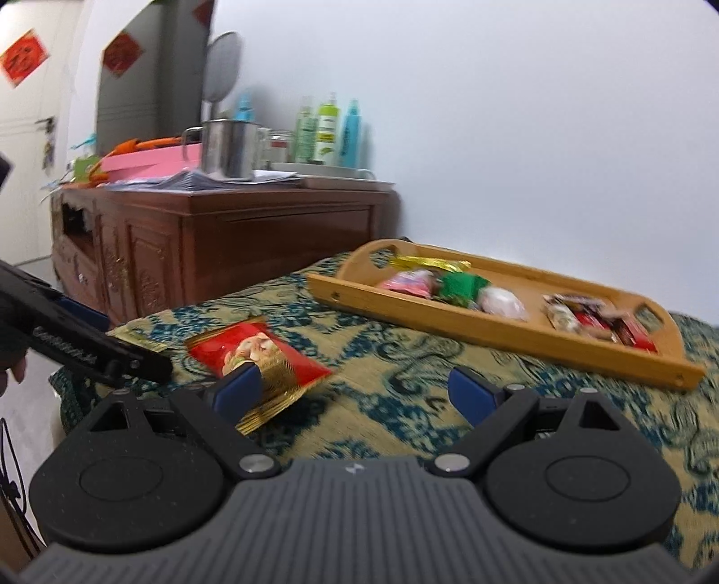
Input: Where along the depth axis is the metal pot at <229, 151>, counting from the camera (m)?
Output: 0.433 m
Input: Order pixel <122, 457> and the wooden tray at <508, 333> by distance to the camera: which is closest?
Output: pixel <122, 457>
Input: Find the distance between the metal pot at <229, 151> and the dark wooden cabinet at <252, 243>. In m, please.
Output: 0.144 m
